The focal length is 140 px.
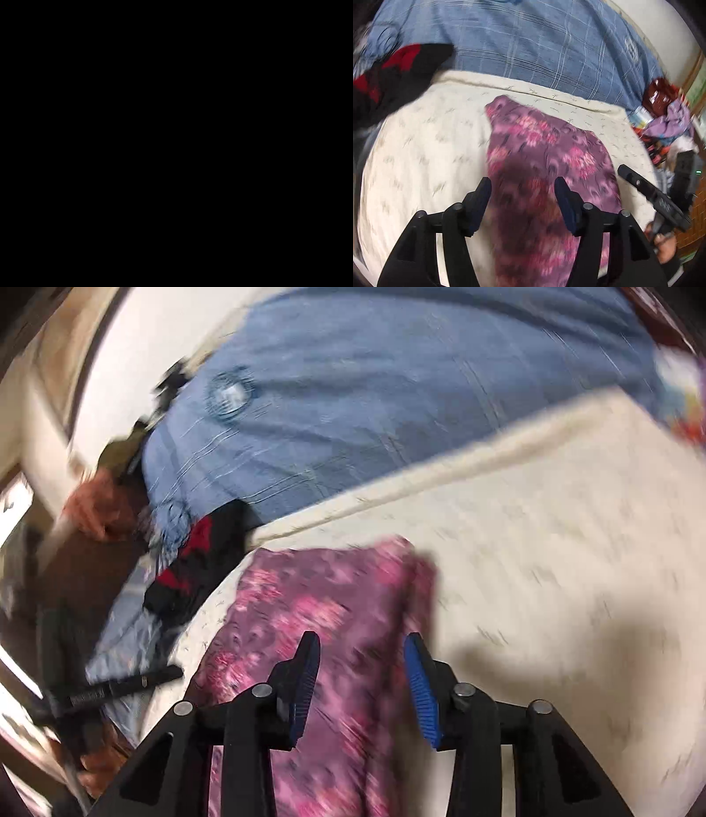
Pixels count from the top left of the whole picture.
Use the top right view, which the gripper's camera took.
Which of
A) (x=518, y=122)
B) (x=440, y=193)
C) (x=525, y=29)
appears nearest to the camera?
(x=440, y=193)

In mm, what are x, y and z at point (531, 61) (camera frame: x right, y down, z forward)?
(20, -235, 330)

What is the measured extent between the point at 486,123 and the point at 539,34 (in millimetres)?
292

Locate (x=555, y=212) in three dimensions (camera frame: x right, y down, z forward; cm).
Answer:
(3.4, 7.4, 13.4)

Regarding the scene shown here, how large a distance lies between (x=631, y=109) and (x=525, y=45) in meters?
0.588

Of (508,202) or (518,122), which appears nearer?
(508,202)

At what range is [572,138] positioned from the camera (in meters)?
0.215

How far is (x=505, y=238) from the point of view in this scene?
0.347ft

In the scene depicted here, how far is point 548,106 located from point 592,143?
6.50 inches

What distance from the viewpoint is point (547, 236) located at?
0.116 metres

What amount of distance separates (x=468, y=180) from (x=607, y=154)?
0.804 ft

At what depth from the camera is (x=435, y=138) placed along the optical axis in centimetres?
17.4

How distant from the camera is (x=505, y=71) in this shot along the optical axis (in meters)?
0.336

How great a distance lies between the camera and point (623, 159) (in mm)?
291

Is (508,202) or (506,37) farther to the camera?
(506,37)

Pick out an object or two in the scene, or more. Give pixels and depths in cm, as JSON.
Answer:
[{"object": "blue checked bedspread", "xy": [540, 44], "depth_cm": 30.2}, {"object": "cream patterned cloth", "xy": [426, 149], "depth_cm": 16.0}]

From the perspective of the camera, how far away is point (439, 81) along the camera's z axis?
0.893 feet

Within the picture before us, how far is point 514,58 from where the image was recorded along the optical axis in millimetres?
316
